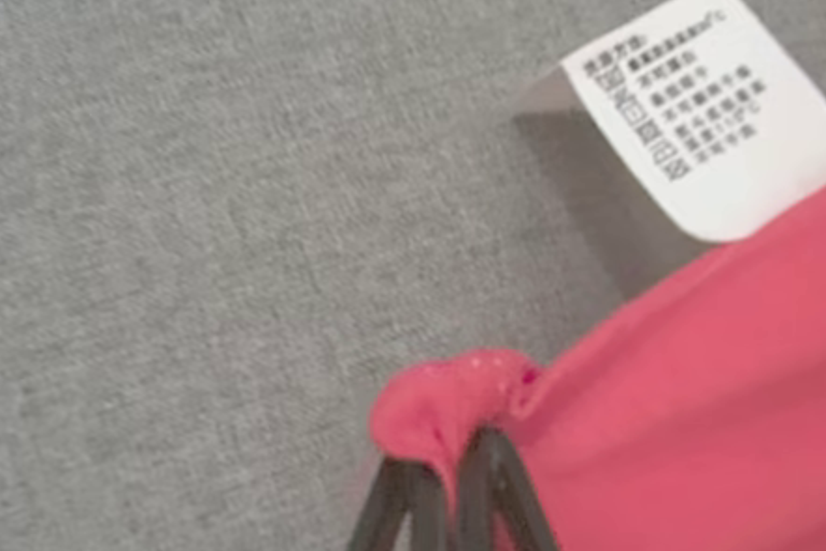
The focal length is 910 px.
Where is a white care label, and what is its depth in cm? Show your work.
Location: (712, 113)
Endpoints: (635, 19), (785, 209)
Size in the image = √((785 - 635)² + (209 - 19)²) = 242 px
Real size ≈ 3.3 cm
Depth = focal length × real size / size in the image = 910 × 3.3 / 242 = 12.4 cm
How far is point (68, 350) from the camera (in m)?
0.140
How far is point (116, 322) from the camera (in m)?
0.141
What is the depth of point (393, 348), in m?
0.148
